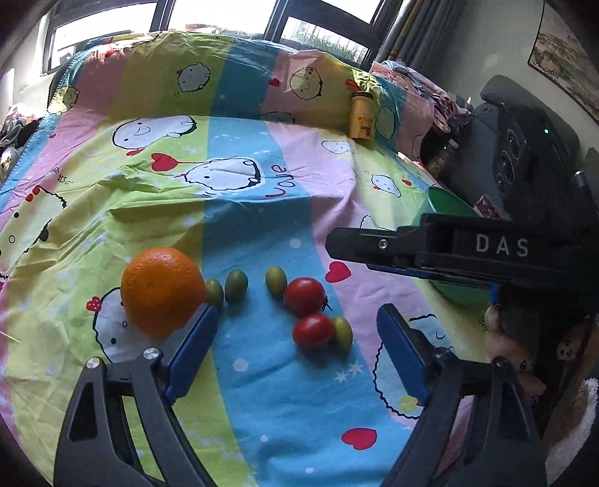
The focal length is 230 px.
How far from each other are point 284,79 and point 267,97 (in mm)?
64

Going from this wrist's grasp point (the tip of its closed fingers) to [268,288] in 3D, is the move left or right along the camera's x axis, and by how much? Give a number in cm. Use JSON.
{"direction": "left", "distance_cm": 2.7}

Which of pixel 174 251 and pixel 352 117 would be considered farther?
pixel 352 117

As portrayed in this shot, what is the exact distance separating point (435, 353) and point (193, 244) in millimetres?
194

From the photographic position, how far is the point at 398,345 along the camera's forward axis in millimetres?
79

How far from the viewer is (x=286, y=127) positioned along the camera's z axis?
0.44 meters

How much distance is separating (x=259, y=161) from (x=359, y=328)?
0.25 m

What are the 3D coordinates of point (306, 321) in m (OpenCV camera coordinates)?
(0.004, 0.056, 0.164)

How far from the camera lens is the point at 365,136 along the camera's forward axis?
51.2cm

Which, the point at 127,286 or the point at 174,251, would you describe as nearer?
the point at 127,286

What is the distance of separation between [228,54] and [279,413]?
24.26 inches

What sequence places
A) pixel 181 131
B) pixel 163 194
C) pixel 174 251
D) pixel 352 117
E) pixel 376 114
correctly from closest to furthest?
pixel 174 251 → pixel 163 194 → pixel 181 131 → pixel 352 117 → pixel 376 114

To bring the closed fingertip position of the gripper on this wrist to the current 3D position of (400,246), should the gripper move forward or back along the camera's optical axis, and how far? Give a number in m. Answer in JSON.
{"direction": "back", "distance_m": 0.044}

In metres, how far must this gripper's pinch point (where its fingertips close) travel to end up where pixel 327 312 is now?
0.07

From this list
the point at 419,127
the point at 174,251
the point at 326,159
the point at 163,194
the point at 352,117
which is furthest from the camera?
the point at 419,127

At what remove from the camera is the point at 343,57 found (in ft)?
3.49

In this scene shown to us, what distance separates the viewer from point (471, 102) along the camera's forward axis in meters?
0.85

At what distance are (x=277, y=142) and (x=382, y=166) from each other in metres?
0.24

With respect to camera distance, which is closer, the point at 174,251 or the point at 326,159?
the point at 174,251

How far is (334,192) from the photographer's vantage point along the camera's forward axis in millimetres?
278

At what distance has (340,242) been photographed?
119mm

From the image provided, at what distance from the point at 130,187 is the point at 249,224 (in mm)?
150

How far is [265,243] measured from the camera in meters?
0.23

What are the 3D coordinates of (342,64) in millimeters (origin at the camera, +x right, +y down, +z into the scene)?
(116, -506, 489)

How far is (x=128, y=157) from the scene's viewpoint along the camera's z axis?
247 mm

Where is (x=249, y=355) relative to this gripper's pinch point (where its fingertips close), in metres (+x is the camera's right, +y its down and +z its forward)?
(-0.038, 0.046, 0.022)

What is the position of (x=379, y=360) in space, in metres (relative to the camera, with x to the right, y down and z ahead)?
(0.068, 0.099, 0.172)
